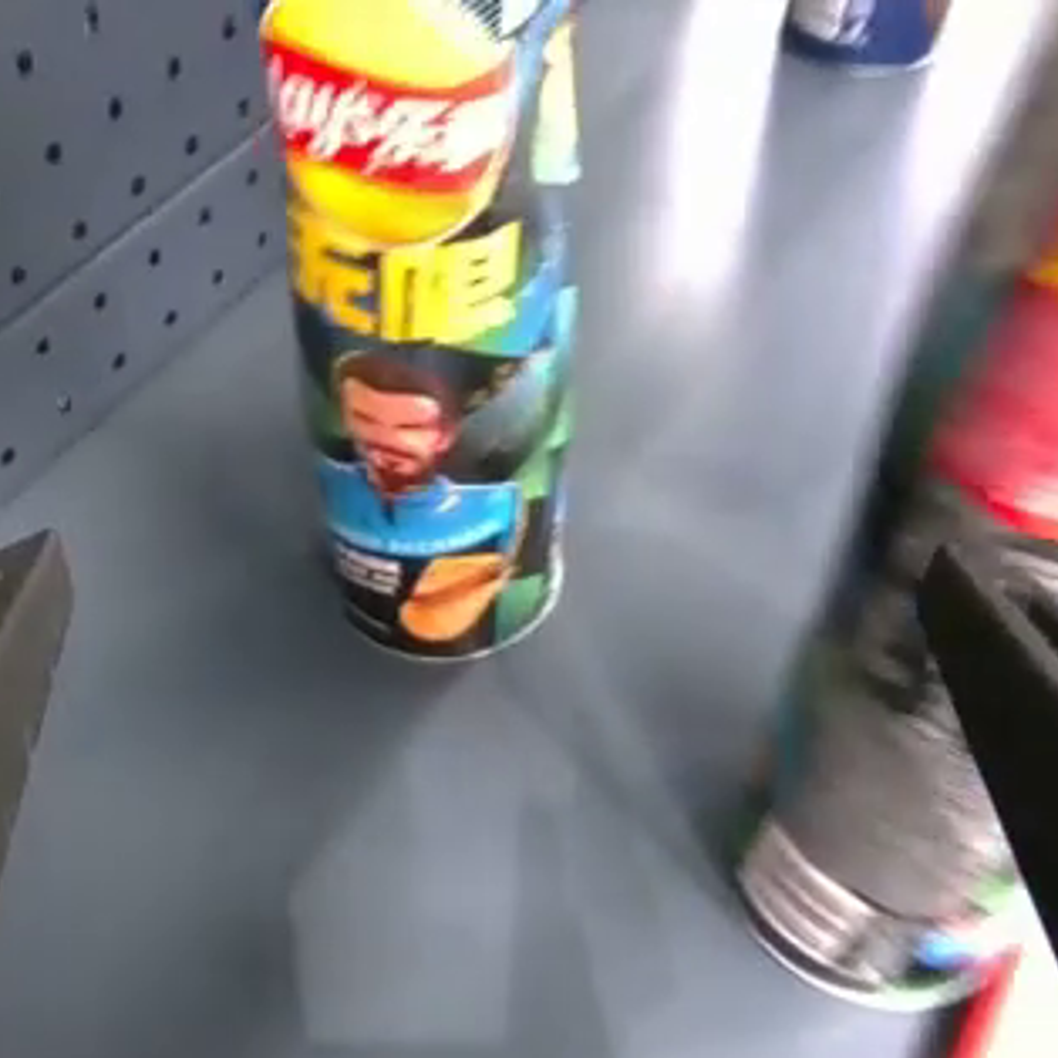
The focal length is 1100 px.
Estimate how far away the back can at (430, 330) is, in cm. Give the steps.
Physical size ~ 5.7 cm
Endpoints: (297, 333), (573, 327)
Size in pixels = sqrt((573 - 297)**2 + (333 - 327)**2) = 276 px
Distance from the camera = focal length * physical size / size in pixels = 1100 * 5.7 / 276 = 22.7 cm
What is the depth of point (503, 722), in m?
0.276
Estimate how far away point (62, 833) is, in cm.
26.7
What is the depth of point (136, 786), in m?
0.273
